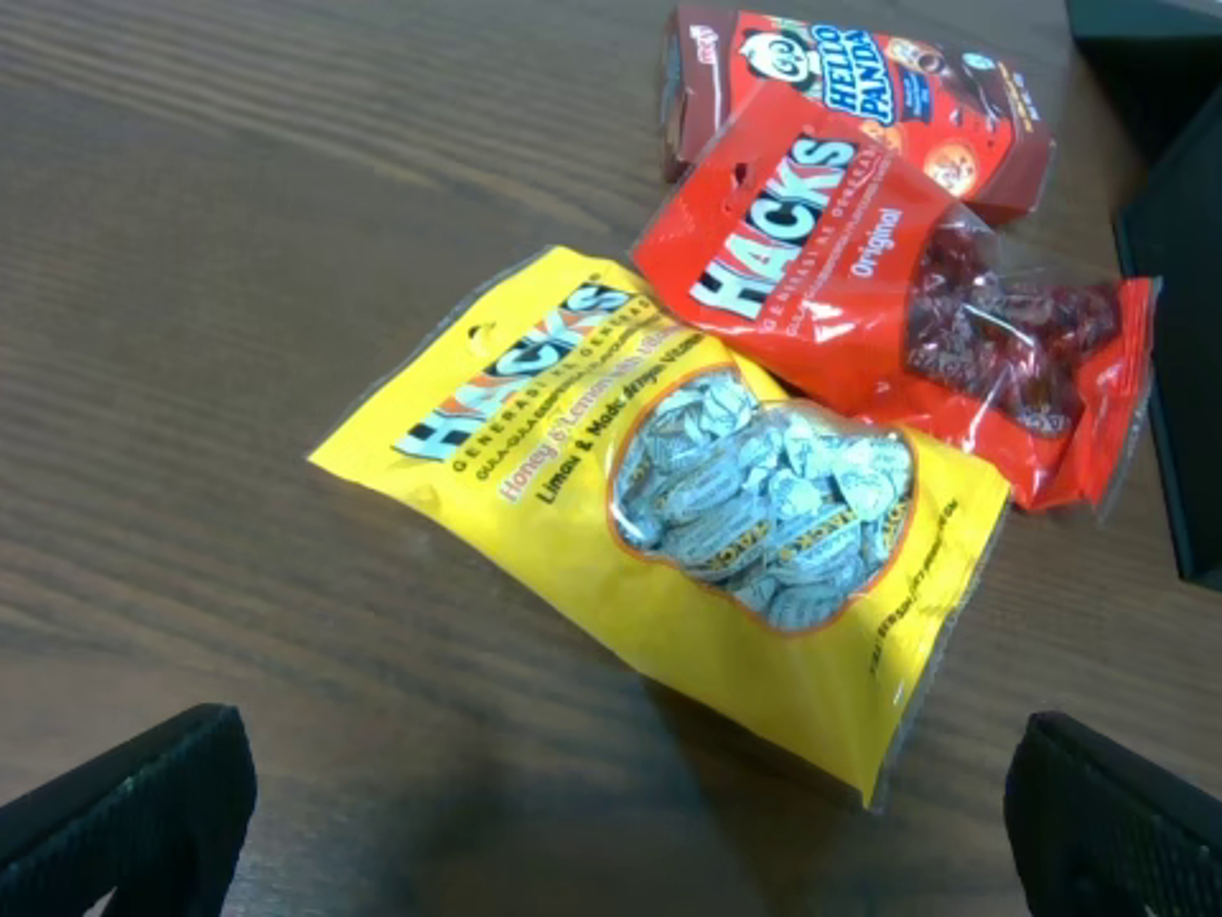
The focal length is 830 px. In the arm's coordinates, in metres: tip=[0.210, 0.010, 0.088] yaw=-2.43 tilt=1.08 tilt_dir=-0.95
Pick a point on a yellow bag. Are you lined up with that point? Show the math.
Yellow bag: at (752, 536)
Spot straight below the gripper: (541, 884)
Offset right in the picture ≈ 0.040 m
Offset up in the picture ≈ 0.068 m
Picture right, in the arm's axes = (cos(yaw), sin(yaw)) = (cos(-2.43), sin(-2.43)) = (-0.757, -0.653)
Picture up, in the arm's axes = (-sin(yaw), cos(yaw)) = (0.653, -0.757)
Move = offset right · picture right + offset up · picture up = 0.040 · (-0.757, -0.653) + 0.068 · (0.653, -0.757) = (0.014, -0.078) m
New position = tip + move = (0.210, 0.010) + (0.014, -0.078) = (0.224, -0.068) m
Length of the move = √(0.014² + (-0.078)²) = 0.079 m
Lined up (within 0.02 m)? 0.079 ≥ 0.02, so no
